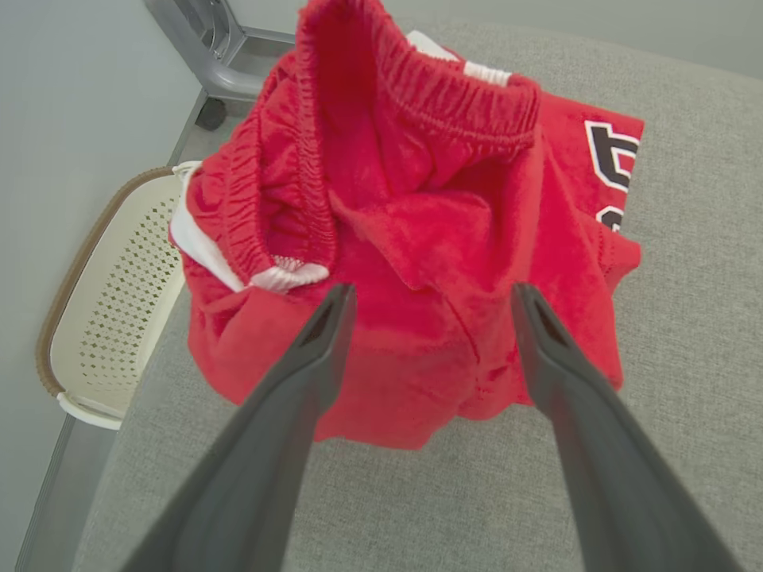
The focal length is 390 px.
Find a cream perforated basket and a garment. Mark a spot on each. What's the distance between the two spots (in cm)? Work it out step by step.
Cream perforated basket: pixel (111, 309), depth ≈ 48.4 cm
Garment: pixel (422, 198), depth ≈ 13.2 cm
Difference in the image plane ≈ 40.3 cm
Depth difference = 48.4 - 13.2 = 35.2 cm
Total distance = √(difference in the image plane² + depth difference²) = √(40.3² + 35.2²) = 53.5 cm
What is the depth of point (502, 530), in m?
0.180
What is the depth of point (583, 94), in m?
0.270
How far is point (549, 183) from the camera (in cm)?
16.3
